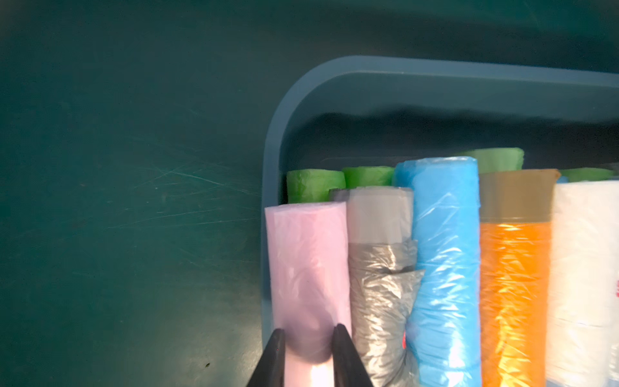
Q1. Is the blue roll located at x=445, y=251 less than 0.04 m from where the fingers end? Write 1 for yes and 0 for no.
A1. 0

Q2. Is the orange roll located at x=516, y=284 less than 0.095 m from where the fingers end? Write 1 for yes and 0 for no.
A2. 0

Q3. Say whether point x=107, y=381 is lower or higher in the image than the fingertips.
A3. lower

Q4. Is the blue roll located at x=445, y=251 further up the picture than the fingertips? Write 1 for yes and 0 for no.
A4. 1

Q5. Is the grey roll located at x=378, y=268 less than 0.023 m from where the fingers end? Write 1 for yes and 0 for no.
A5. 0

